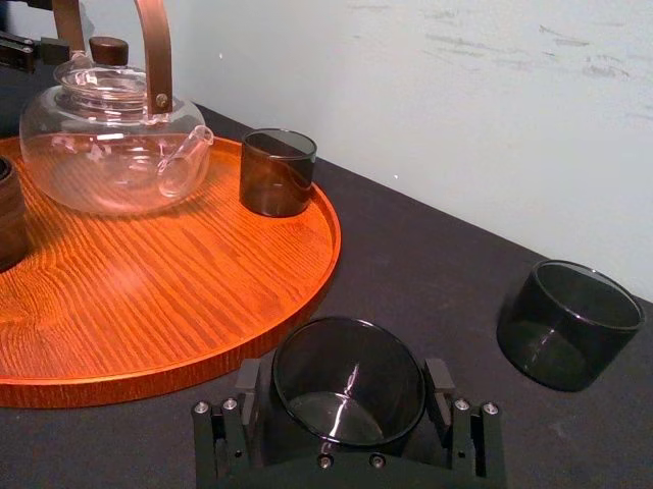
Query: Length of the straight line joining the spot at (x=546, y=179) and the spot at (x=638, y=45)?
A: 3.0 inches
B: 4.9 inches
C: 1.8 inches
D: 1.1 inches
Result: B: 4.9 inches
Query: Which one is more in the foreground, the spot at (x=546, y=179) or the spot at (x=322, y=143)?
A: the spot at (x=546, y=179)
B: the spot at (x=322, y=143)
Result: A: the spot at (x=546, y=179)
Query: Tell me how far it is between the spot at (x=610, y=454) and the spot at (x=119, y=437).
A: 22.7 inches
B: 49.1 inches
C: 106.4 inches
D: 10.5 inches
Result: D: 10.5 inches
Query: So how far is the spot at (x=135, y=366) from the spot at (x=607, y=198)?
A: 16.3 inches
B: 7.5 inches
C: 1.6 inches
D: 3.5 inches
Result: A: 16.3 inches
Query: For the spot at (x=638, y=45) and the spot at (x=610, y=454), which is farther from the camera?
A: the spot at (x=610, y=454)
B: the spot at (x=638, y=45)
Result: B: the spot at (x=638, y=45)
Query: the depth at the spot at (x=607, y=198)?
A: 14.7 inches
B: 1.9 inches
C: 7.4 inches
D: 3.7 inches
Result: A: 14.7 inches
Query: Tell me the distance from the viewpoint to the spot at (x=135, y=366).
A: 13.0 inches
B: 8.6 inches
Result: B: 8.6 inches
